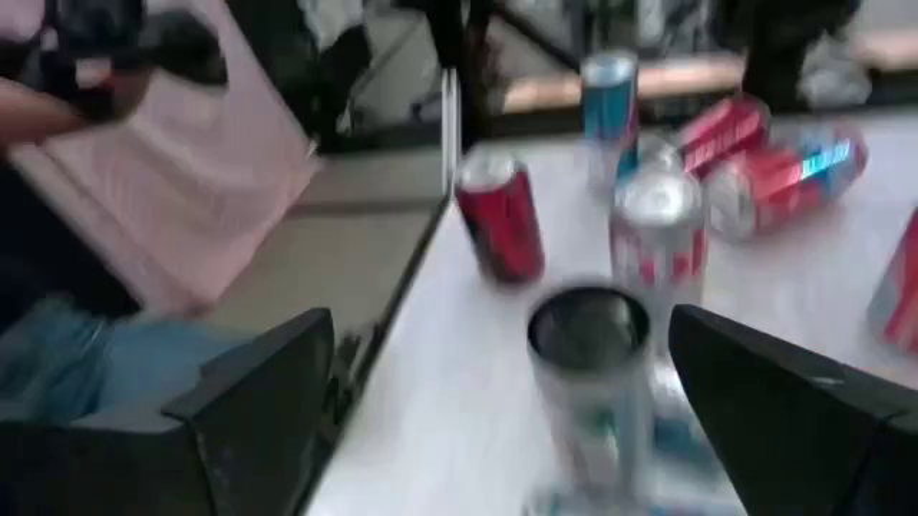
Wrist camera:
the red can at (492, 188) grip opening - 6 cm
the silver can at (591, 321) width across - 5 cm
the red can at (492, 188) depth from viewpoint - 36 cm
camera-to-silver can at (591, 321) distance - 21 cm
